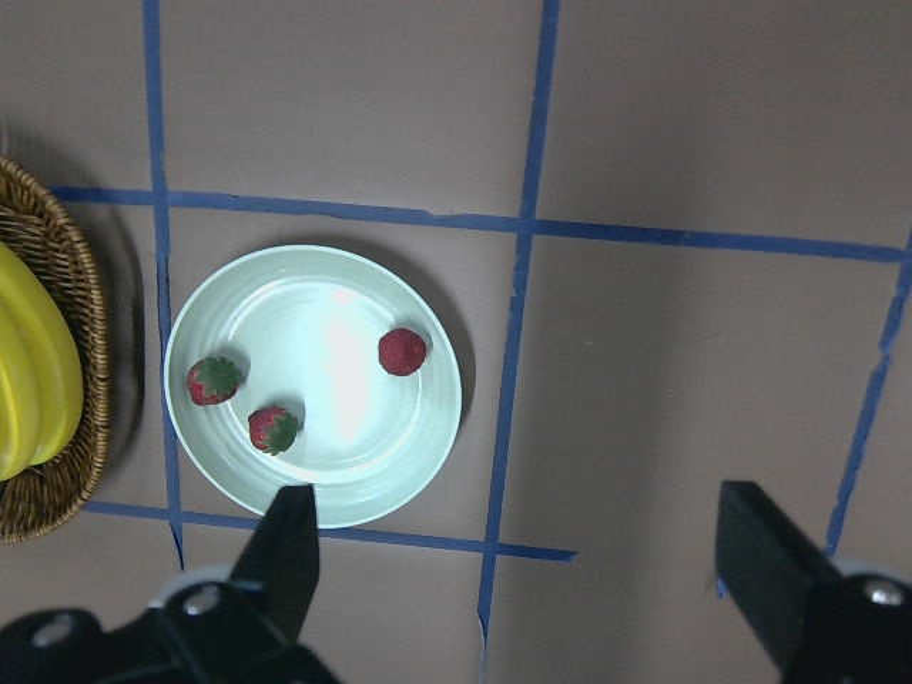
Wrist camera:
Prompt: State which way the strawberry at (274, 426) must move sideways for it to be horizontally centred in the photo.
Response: right

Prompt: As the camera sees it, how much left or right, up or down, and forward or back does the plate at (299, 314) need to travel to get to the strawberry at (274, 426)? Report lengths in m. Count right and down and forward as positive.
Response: (-0.016, +0.074, -0.004)

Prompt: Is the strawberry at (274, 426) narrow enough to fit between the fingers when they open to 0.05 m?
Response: Yep

